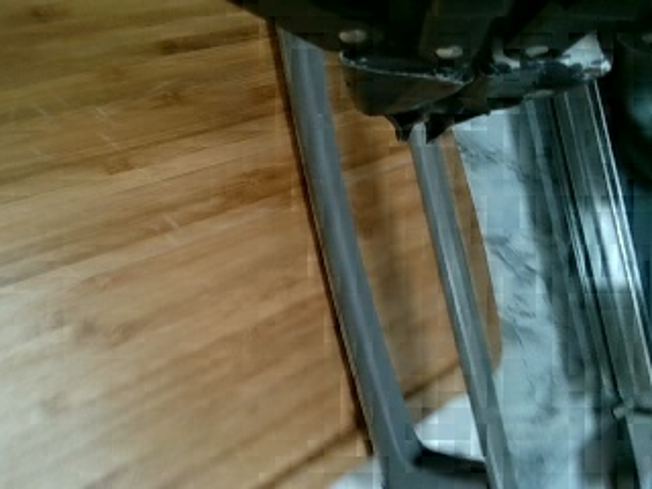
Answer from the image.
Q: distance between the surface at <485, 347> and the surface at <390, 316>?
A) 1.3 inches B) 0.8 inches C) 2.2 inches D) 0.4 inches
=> C
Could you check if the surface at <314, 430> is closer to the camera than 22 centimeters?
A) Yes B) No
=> B
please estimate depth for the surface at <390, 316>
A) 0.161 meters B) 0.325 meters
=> B
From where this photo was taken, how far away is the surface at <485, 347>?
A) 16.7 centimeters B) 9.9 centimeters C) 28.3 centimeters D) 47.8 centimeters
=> C
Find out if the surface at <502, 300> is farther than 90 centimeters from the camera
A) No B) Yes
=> A
